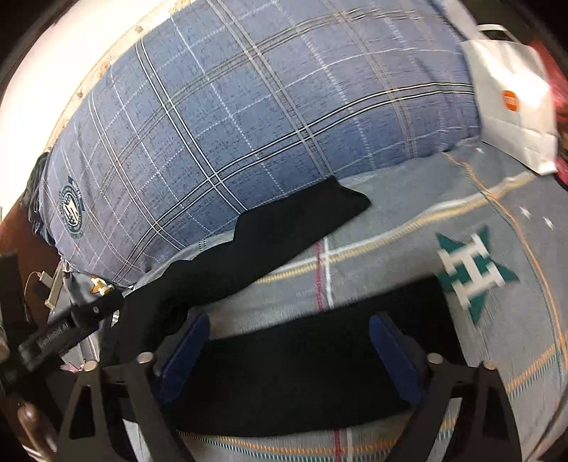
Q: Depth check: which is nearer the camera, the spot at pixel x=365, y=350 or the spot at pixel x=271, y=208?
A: spot at pixel x=365, y=350
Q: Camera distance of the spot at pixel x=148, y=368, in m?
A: 0.069
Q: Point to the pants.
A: x=269, y=231
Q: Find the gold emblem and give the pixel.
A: gold emblem not found
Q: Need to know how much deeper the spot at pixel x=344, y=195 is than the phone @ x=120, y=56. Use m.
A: no phone in this image
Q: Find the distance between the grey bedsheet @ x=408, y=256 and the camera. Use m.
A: 0.196
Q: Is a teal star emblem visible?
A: yes
